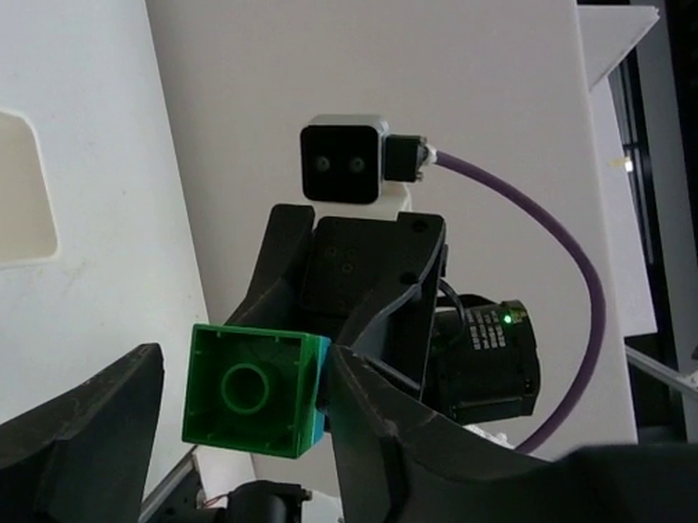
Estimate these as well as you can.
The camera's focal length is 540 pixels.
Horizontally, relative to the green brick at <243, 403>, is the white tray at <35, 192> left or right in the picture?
left
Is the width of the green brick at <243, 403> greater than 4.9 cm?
Nope.
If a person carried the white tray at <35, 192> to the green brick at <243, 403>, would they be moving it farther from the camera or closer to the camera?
closer
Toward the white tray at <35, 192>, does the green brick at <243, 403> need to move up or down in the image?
up
